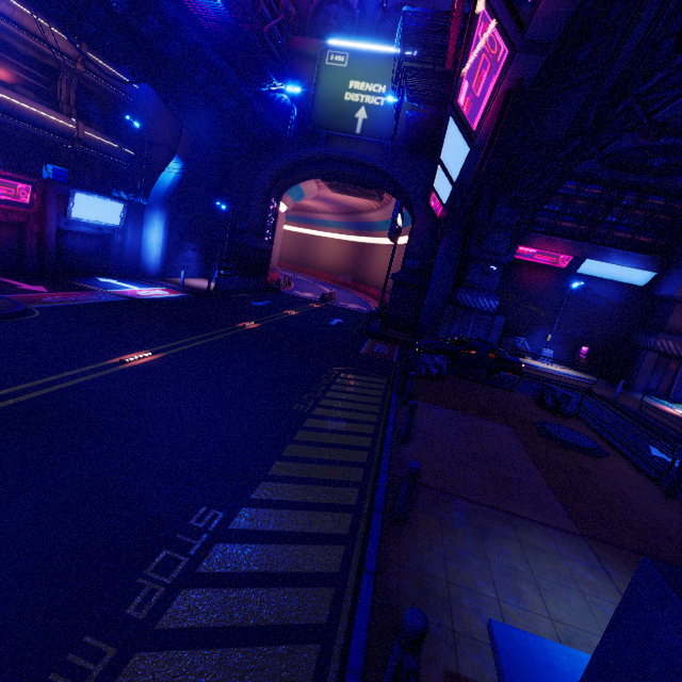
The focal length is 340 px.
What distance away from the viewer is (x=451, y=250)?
23.6m

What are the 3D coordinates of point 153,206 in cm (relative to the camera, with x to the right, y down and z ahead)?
(-1228, -885, 2239)

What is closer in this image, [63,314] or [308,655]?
[308,655]

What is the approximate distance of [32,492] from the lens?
4.98m

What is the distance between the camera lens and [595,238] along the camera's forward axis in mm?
23734

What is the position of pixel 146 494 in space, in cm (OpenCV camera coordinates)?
(-309, 244, 541)

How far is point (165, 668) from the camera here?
3369mm

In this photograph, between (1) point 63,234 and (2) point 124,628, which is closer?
(2) point 124,628

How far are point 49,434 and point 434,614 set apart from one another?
7.05m

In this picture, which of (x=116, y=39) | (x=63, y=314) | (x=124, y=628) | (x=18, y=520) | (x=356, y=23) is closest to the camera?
(x=124, y=628)

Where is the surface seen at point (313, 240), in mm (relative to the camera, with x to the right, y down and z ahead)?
(-5205, -19288, 65312)

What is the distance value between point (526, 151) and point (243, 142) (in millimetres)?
18739

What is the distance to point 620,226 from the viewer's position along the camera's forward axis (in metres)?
23.2

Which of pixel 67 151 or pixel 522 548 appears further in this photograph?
pixel 67 151

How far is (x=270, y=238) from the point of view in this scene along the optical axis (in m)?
32.8

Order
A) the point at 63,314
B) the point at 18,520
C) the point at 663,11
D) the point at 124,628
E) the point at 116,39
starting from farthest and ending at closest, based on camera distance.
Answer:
the point at 116,39 > the point at 63,314 > the point at 18,520 > the point at 663,11 > the point at 124,628

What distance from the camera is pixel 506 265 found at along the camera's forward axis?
2586cm

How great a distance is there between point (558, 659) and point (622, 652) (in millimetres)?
1889

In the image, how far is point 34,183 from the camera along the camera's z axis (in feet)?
53.4

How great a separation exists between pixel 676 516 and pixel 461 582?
6942mm

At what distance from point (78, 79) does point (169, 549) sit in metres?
31.4

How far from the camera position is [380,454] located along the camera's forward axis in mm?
8164

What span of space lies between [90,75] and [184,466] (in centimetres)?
2968
